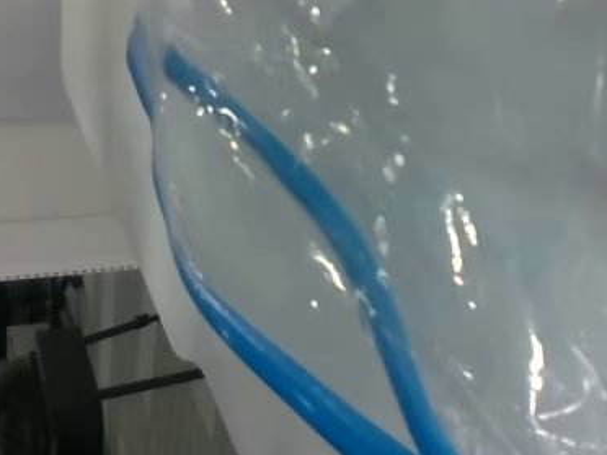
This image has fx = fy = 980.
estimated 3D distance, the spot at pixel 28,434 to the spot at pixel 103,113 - 60.9cm
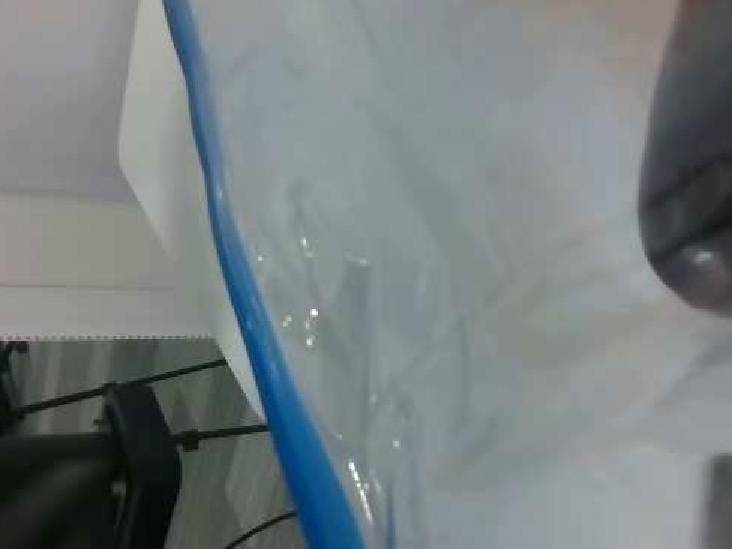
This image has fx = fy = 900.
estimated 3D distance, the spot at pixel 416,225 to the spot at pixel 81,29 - 62.4cm
